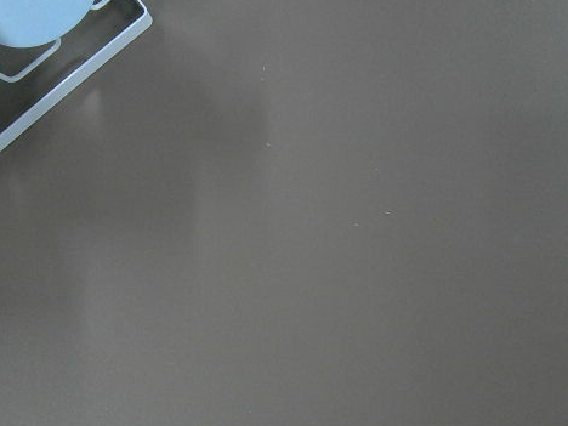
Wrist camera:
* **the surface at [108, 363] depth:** 14.3 in
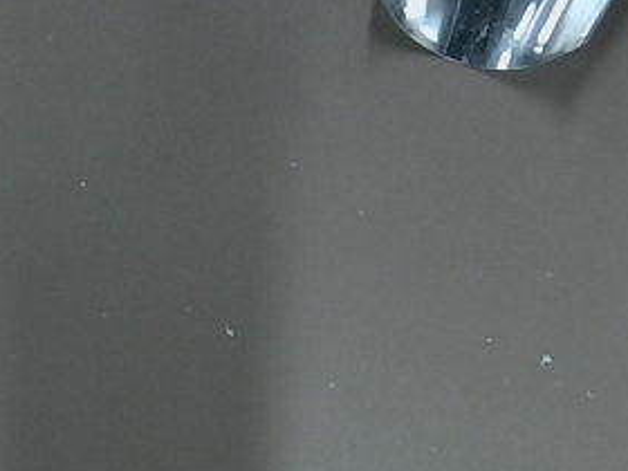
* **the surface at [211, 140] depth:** 13.3 in
